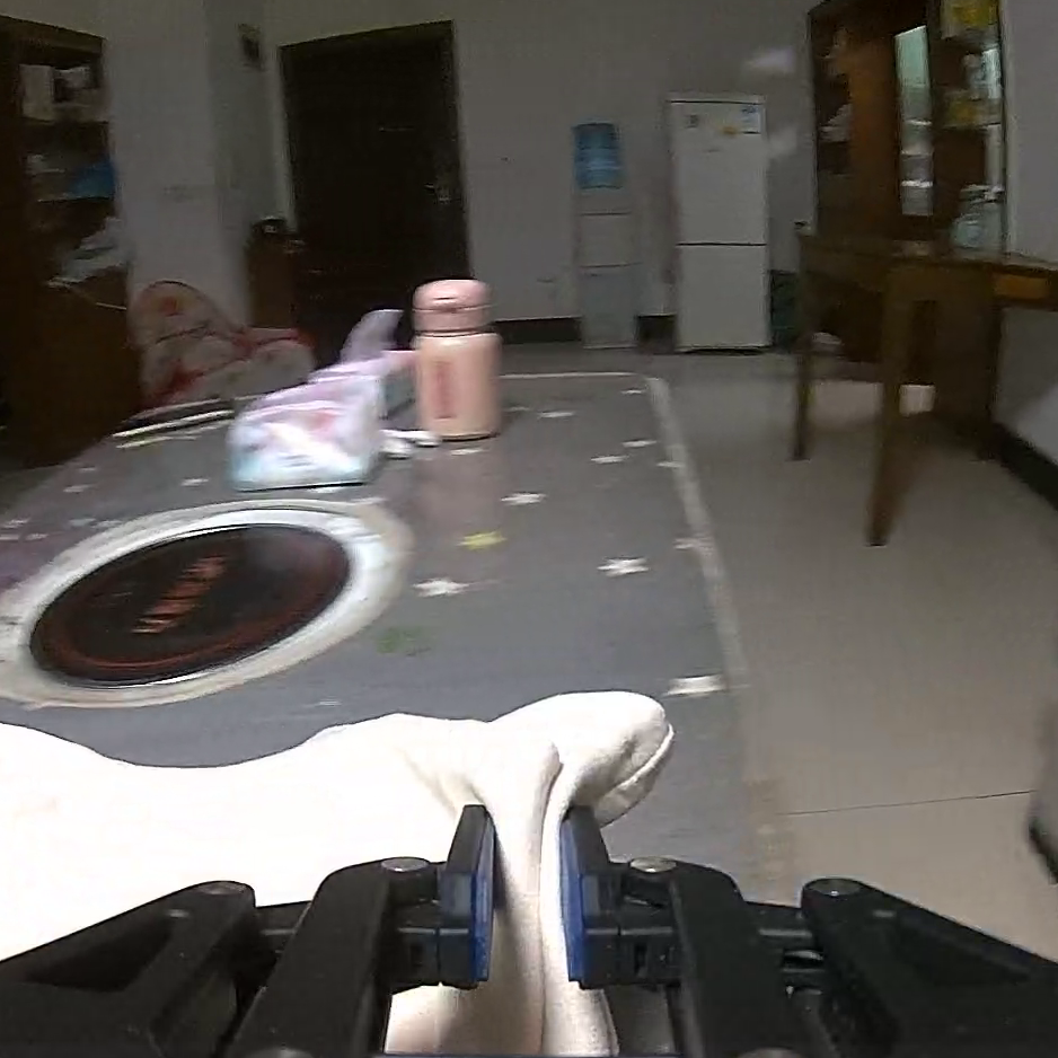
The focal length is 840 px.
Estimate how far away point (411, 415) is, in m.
0.83
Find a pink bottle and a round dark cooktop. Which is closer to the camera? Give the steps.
Pink bottle: at (457, 344), depth ~ 73.3 cm
Round dark cooktop: at (187, 604), depth ~ 52.4 cm
Compare the depths: 52.4 < 73.3
Closer: round dark cooktop
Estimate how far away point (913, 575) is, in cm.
192.8
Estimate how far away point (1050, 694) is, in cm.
145.4
